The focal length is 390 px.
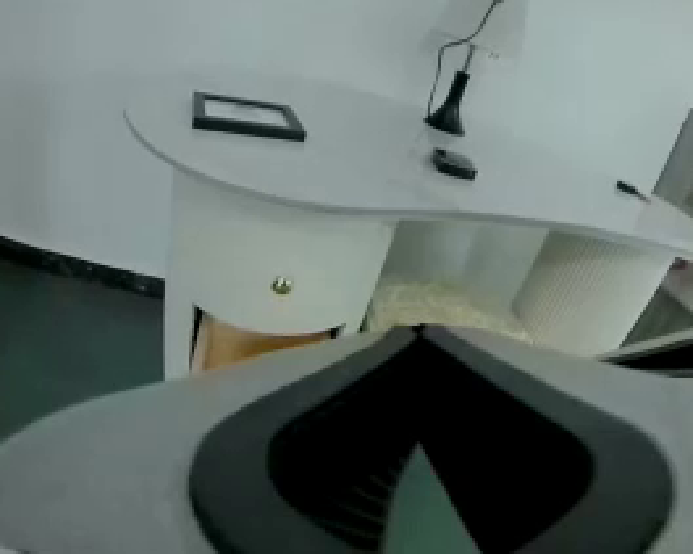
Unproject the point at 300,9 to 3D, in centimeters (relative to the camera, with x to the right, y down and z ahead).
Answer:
(-13.0, -59.6, 77.2)

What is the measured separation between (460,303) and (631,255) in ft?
1.282

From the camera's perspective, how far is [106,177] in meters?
0.998

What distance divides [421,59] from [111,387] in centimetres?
114.2

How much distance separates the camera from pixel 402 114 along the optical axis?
84.1 cm

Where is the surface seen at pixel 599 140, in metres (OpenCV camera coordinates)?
(0.828, -0.403, 1.075)

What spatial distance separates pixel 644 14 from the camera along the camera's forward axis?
0.808 metres

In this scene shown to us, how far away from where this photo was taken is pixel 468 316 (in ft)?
2.901

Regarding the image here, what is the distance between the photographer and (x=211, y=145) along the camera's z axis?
45.7 cm

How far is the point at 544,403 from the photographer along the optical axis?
0.248 ft

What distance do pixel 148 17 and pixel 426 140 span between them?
2.310 feet

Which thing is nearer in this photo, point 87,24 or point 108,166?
point 87,24

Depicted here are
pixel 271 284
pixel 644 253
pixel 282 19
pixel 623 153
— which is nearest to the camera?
pixel 271 284

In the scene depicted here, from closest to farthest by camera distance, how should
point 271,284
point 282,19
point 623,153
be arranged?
point 271,284
point 282,19
point 623,153

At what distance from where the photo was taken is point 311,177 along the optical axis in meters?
0.465

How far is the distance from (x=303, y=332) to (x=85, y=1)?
877mm

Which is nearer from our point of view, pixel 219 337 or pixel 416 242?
pixel 219 337

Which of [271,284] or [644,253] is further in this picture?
[644,253]

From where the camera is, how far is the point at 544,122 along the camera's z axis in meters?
1.014

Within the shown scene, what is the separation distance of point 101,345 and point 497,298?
1.048 meters

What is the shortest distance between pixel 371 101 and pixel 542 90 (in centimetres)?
52.7

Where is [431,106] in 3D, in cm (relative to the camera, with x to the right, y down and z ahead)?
(21.1, -42.6, 92.3)

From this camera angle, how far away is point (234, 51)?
824 millimetres
